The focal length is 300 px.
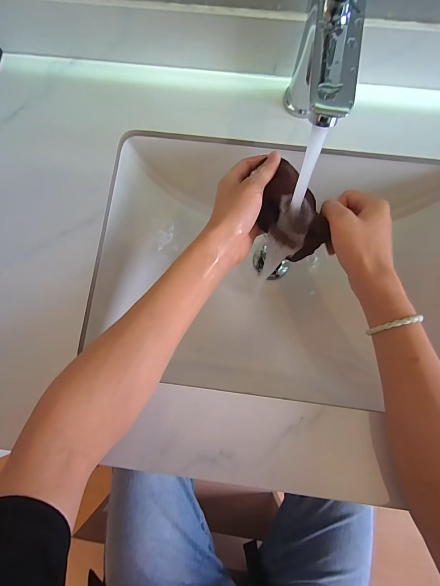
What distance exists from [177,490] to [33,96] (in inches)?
25.58

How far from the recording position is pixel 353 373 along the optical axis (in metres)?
0.382

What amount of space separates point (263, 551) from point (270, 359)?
0.429m

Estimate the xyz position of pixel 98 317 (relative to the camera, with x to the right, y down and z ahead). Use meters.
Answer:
(-0.148, 0.032, 0.357)

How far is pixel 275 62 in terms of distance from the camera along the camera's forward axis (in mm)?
393

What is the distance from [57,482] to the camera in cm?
21.5

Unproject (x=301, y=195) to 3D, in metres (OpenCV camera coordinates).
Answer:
(0.084, -0.099, 0.323)

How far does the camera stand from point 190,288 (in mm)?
305

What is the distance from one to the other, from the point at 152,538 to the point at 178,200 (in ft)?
1.843

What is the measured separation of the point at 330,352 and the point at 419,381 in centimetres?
14.7

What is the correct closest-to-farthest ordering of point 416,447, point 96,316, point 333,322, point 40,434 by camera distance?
1. point 40,434
2. point 416,447
3. point 96,316
4. point 333,322

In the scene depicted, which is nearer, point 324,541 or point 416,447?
point 416,447

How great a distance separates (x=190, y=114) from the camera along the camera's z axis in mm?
412

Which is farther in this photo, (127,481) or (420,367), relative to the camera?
(127,481)

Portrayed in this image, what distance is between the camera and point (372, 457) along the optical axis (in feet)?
0.978

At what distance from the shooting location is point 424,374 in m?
0.270

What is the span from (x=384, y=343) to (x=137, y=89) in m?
0.440

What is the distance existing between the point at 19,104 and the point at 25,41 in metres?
0.074

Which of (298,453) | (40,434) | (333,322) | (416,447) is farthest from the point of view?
(333,322)

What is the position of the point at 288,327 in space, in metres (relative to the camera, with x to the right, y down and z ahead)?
(0.104, 0.055, 0.451)

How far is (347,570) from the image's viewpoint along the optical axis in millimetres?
458

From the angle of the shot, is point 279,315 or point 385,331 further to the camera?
point 279,315

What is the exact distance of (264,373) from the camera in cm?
39.8
